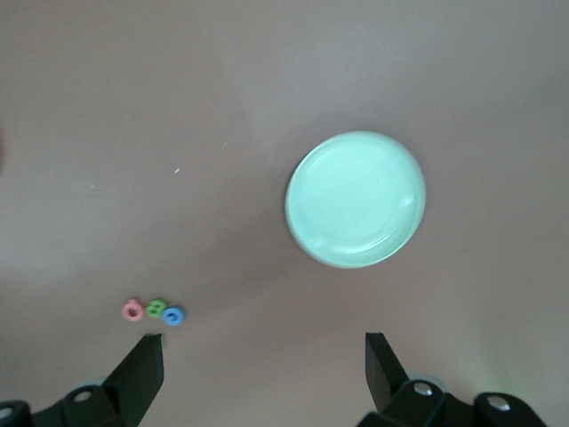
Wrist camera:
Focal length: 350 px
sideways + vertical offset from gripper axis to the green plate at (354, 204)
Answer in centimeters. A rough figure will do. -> 12 cm right, then 3 cm up
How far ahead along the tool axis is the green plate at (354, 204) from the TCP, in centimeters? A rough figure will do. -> Roughly 36 cm
